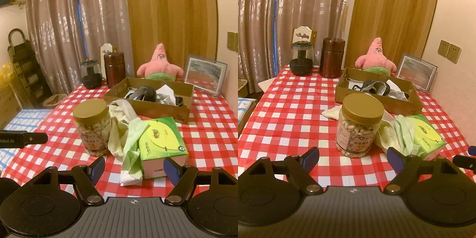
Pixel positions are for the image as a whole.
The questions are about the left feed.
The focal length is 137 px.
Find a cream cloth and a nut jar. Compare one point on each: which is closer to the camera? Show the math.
Cream cloth: at (119, 128), depth ≈ 40.4 cm
Nut jar: at (93, 126), depth ≈ 31.9 cm
Compare the depths: 31.9 < 40.4
Closer to the camera: nut jar
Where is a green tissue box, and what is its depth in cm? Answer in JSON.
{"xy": [162, 139], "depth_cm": 28.7}
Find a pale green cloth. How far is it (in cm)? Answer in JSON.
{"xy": [134, 139], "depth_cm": 30.3}
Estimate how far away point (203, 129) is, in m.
0.41
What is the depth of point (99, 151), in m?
0.37
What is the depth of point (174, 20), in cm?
54.7
